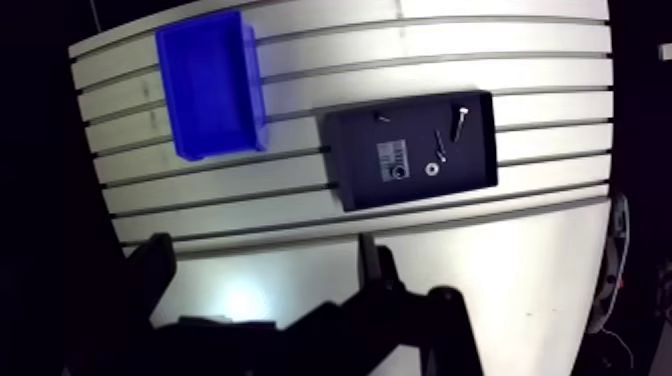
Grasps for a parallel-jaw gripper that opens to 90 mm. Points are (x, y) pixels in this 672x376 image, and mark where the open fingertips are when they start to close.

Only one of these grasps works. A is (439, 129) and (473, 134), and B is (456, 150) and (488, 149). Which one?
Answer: A

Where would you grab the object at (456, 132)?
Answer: [[442, 113], [475, 114]]

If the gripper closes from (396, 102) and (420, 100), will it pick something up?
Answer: No

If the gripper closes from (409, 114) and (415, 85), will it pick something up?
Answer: Yes

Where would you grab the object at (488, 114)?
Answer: [[406, 89], [410, 113]]

